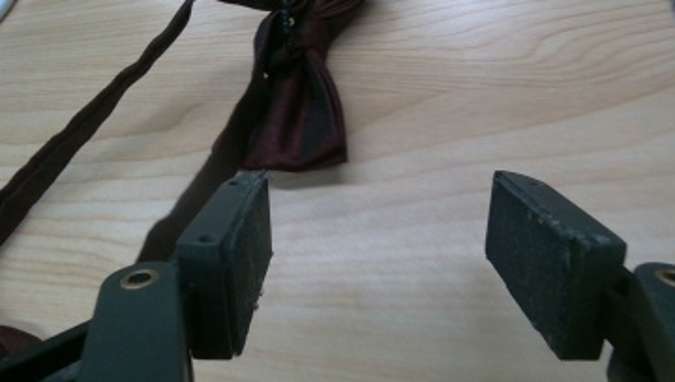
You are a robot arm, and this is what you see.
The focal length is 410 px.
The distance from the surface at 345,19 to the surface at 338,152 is 7.4 cm.
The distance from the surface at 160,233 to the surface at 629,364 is 14.7 cm.
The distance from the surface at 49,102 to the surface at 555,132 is 23.7 cm.
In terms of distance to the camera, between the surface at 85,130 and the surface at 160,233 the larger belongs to the surface at 85,130.
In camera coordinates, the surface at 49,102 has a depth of 20.9 cm.
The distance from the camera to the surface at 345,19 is 18.2 cm.
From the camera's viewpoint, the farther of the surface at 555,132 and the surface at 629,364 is the surface at 555,132.
